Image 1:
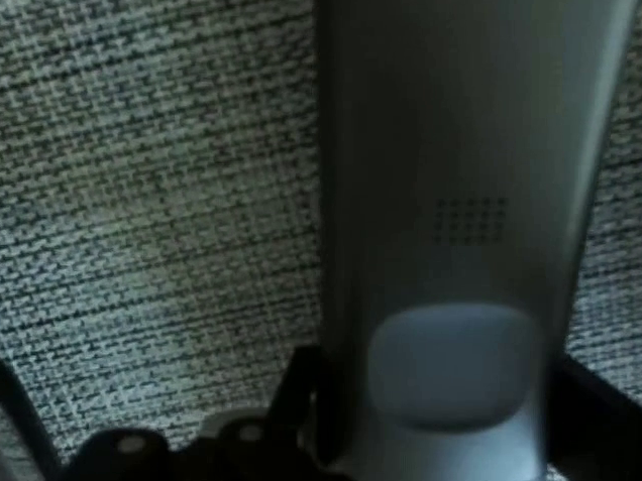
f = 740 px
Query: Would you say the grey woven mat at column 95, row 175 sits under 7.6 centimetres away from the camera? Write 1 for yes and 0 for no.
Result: 0
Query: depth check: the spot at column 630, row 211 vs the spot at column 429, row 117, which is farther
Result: the spot at column 630, row 211
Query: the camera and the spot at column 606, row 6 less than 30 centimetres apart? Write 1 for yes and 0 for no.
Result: 1
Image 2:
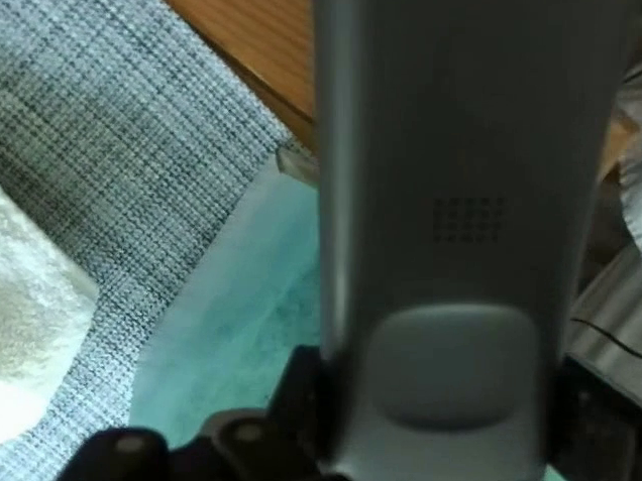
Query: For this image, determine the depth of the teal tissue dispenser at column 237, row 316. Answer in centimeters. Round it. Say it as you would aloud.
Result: twenty-one centimetres
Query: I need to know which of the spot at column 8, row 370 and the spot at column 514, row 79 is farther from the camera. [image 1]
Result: the spot at column 8, row 370
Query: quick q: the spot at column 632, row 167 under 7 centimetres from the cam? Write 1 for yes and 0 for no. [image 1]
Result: 0
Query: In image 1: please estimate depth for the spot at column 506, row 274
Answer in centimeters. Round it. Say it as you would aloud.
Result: thirteen centimetres
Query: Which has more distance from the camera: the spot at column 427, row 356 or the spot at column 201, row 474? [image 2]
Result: the spot at column 427, row 356
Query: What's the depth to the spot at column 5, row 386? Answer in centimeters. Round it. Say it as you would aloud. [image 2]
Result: twenty-seven centimetres
